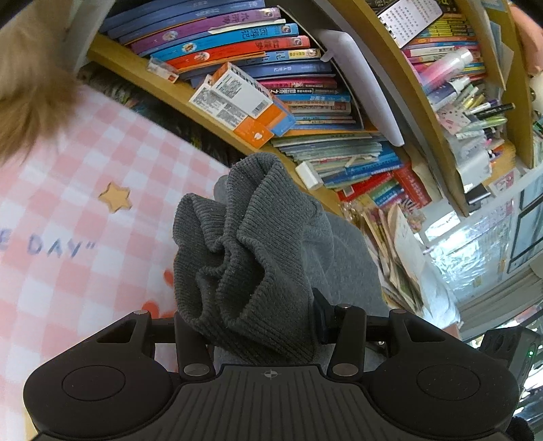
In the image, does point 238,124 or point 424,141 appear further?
point 424,141

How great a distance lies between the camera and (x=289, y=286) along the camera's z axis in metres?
0.093

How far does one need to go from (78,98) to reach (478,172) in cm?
77.3

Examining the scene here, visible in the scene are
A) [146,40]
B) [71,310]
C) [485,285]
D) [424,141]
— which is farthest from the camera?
[485,285]

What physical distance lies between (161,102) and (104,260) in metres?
0.306

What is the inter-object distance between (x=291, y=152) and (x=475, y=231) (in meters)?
1.446

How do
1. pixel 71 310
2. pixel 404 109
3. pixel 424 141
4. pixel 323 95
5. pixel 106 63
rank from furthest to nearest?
1. pixel 424 141
2. pixel 404 109
3. pixel 323 95
4. pixel 106 63
5. pixel 71 310

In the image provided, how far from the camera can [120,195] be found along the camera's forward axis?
0.223m

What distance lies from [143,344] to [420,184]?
725 millimetres

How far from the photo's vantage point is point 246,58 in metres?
0.311

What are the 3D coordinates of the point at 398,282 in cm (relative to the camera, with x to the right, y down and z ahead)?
(26.9, 10.2, 48.5)

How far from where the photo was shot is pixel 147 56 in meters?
0.297

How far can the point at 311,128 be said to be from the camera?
443mm

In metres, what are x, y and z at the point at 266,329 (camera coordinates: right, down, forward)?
(-0.002, 0.034, 0.087)

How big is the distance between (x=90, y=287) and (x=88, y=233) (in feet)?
0.161

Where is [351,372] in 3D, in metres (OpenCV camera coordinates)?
(0.021, 0.037, 0.059)

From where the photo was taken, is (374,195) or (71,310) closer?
(71,310)

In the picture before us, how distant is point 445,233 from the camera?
0.643 metres

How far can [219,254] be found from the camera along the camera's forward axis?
0.096 meters

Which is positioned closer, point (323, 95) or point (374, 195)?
point (323, 95)

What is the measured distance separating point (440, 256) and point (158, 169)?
168.8cm

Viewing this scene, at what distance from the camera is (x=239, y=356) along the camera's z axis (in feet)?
0.281

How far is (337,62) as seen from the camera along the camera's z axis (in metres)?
0.339
